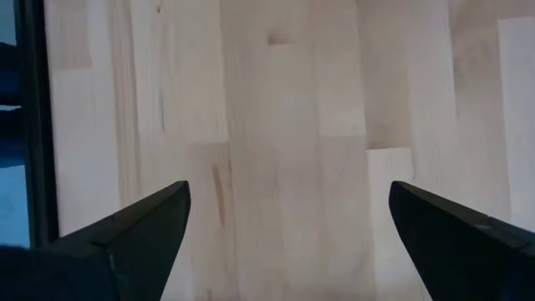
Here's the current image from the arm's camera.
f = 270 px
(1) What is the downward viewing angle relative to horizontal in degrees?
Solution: 89
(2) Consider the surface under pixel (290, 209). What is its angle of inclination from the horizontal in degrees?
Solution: 0
